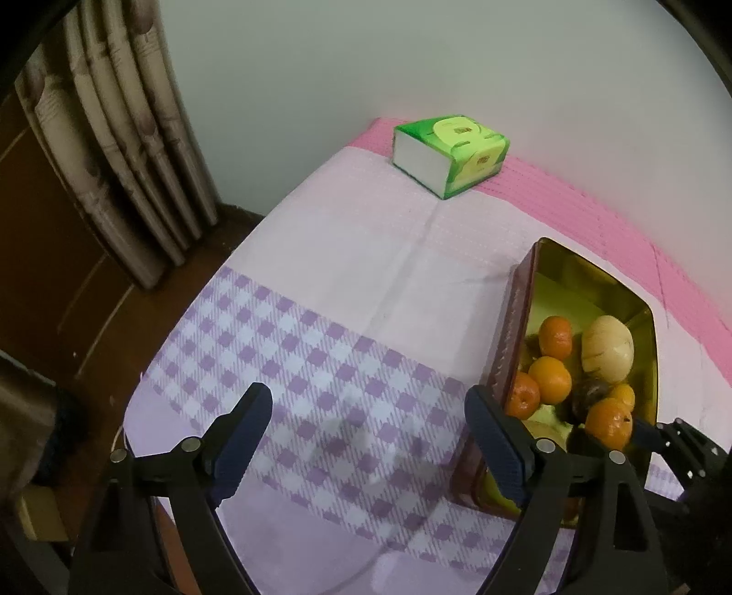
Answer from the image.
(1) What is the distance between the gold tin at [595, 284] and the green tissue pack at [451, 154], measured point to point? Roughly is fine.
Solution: They're about 8 inches apart.
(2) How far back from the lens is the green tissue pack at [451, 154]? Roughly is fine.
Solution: I'd say 10 inches.
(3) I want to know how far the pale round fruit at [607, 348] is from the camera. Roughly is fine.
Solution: Looks like 7 inches.
